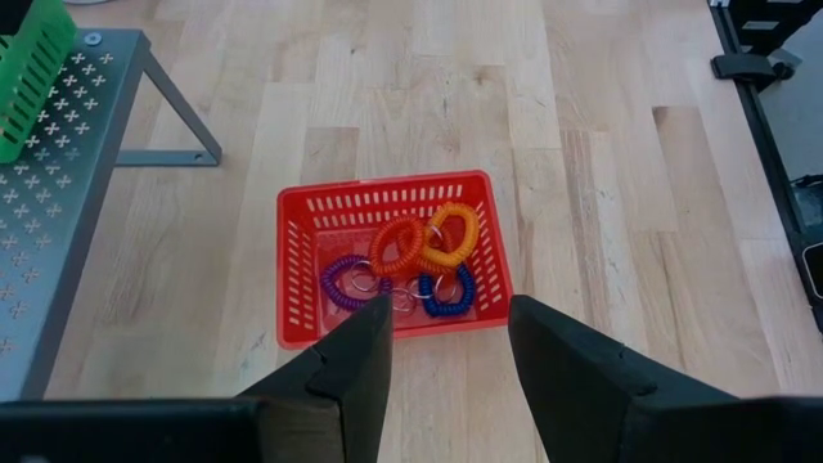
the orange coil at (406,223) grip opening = 4.1 centimeters.
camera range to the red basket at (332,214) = 32.4 centimeters.
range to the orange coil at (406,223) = 33.0 centimeters.
